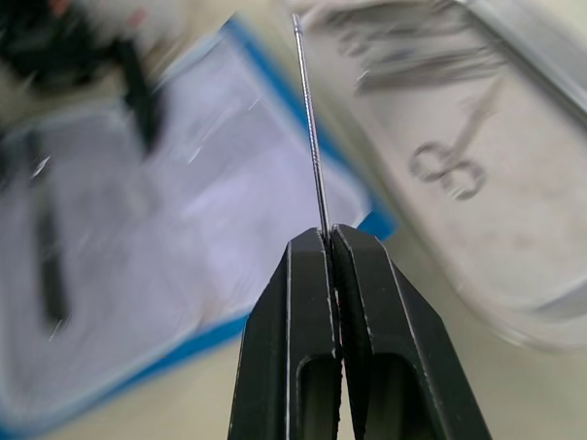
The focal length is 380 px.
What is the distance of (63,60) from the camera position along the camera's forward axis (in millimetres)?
228

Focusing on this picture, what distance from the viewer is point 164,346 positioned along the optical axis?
0.167 meters

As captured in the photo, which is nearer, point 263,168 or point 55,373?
point 55,373

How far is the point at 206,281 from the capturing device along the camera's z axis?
7.24 inches

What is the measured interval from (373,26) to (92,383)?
301 mm

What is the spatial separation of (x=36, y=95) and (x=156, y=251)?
0.147 metres

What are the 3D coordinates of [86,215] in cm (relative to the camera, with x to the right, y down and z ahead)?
(-10.8, -0.3, 19.6)

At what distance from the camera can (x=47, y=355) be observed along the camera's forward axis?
0.159 meters

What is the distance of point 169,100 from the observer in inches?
9.42

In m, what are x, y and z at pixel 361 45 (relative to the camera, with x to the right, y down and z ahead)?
(0.052, -0.136, 0.292)

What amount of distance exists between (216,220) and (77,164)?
0.288 feet

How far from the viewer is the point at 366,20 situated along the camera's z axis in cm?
29.6

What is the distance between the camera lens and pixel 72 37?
228mm

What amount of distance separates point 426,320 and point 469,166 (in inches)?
8.30

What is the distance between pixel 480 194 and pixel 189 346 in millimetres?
189

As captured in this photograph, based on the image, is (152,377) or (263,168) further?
(263,168)

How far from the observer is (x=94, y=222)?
19.4cm

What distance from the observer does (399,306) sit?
0.064 m

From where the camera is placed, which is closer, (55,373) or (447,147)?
(55,373)

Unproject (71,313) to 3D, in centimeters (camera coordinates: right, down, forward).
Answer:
(-10.0, 4.2, 16.9)

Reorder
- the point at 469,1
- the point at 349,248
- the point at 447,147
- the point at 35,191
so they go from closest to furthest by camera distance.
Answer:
the point at 349,248 < the point at 35,191 < the point at 447,147 < the point at 469,1

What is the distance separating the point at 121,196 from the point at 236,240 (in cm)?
6.8

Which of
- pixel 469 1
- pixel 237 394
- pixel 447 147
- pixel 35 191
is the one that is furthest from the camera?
pixel 469 1
